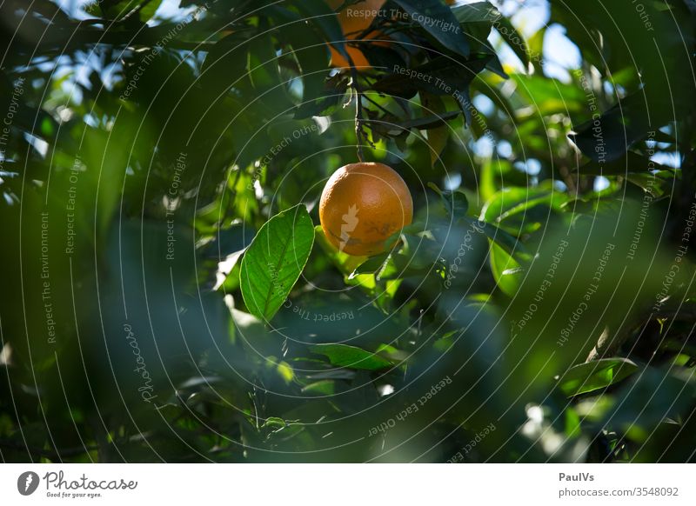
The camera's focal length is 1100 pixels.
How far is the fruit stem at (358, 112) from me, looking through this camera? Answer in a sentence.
The camera is 856 mm from the fruit stem at (358, 112).
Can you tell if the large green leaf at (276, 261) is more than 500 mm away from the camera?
Yes
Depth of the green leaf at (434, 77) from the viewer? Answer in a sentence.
It's roughly 871 mm from the lens.
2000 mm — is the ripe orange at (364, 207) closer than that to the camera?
Yes
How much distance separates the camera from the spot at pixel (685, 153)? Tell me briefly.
Looks like 916 mm.
